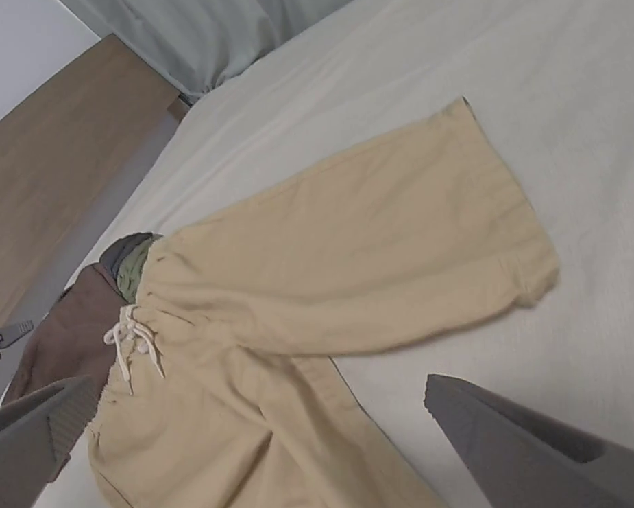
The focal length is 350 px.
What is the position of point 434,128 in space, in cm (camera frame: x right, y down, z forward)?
(11.8, -11.9, 33.1)

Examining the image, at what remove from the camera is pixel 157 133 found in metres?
1.221

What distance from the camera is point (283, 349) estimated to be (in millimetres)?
263

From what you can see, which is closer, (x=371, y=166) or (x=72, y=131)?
(x=371, y=166)

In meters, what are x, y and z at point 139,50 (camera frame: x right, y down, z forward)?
(-0.693, -0.801, 1.152)

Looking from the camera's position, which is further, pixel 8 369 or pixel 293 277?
pixel 8 369

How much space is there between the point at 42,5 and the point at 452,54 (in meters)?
1.515

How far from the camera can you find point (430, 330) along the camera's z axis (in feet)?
0.663

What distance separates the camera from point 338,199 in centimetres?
36.2

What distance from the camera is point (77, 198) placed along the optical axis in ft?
3.090

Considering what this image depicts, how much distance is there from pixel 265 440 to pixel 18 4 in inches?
64.05

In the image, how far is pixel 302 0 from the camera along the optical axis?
3.197 feet

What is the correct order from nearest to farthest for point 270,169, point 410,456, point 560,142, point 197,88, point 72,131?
1. point 410,456
2. point 560,142
3. point 270,169
4. point 72,131
5. point 197,88

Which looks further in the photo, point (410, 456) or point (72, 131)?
point (72, 131)

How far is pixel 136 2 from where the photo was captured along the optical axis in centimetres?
100.8

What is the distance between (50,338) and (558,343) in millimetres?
646

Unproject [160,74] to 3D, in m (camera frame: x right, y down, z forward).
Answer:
(-0.632, -0.731, 1.249)

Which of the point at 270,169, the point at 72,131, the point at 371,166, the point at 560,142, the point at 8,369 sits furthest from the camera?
the point at 72,131

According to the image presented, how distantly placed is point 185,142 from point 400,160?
84.4 centimetres

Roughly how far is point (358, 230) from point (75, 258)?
0.968 meters

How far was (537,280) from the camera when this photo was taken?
0.179 m

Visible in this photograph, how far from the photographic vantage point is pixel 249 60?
1160 millimetres

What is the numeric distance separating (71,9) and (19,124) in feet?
2.002
